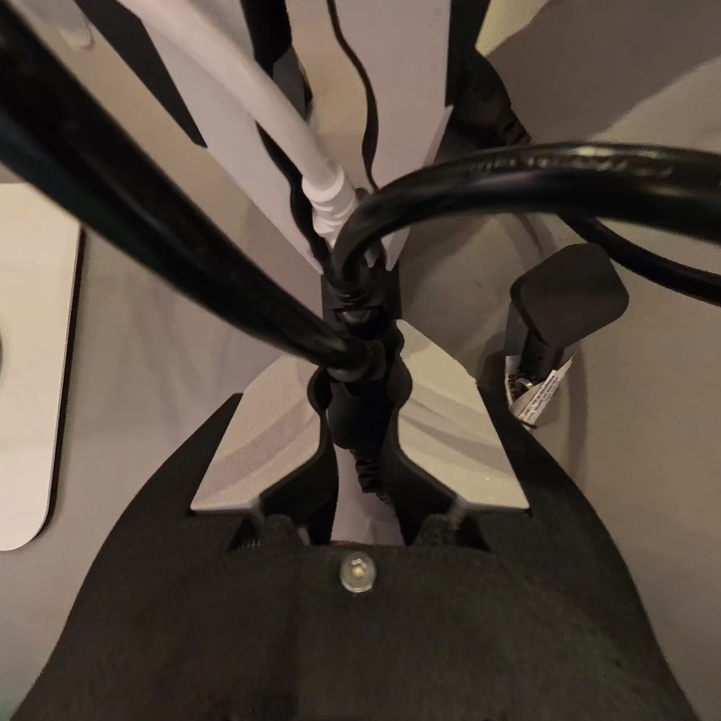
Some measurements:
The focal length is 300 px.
> how much behind point (460, 690) is point (119, 391)
I need it in inches.
5.7 inches.
> How much distance separates the camera from point (82, 613)? I need it in inches.
1.9 inches.
> Identify whichever of point (641, 412) and point (181, 176) lies farther from the camera.
Point (181, 176).
> camera to point (83, 32) distance pls
I need it in inches.
7.2 inches.
> Need depth of point (622, 458) from the camera. I need it in inches.
5.9 inches.
> I'm wondering how far point (83, 32) is from point (622, 458). I need it in inches.
15.3 inches.
